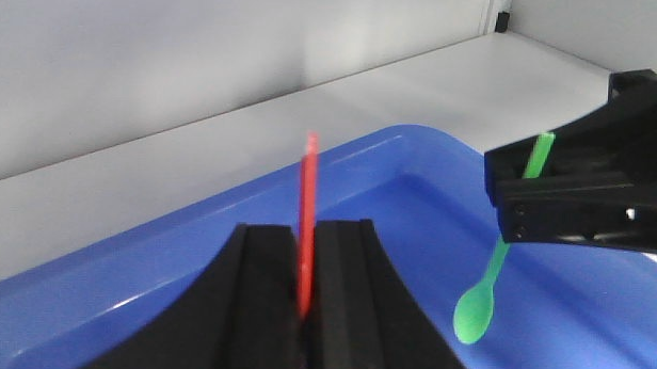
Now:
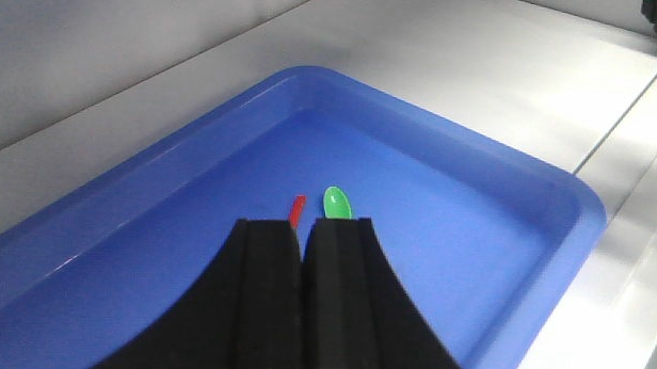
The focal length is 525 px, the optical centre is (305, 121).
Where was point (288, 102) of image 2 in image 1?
[392, 162]
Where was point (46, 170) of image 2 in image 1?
[126, 188]
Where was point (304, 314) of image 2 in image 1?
on the gripper
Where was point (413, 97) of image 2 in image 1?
hidden
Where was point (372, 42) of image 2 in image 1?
[490, 110]
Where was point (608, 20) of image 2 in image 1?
out of view
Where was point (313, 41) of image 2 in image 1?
[422, 98]
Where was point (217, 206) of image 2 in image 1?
hidden
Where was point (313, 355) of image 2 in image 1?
on the gripper
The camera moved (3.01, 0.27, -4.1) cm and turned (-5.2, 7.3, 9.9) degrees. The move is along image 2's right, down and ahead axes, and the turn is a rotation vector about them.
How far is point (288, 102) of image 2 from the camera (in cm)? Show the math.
In image 1: (392, 162)
Lens distortion: small
Without the rotation = (392, 162) rotated by (5.2, -7.3, -9.9) degrees = (326, 105)
Shift in x = 326 − 288 = 38 px
Pixels from centre = 326 − 305 = 21 px
Depth = (focal length × move right − pixels from centre × move ahead) / shift = (525 × 3.01 − 21 × (-4.1)) / 38 = (1580.25 − (-86.1)) / 38 = 1666.35 / 38 = 43.9 cm
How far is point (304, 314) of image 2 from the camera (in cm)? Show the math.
In image 1: it moves with the camera, so can't triangulate
Estimated depth ≈ 9.0 cm
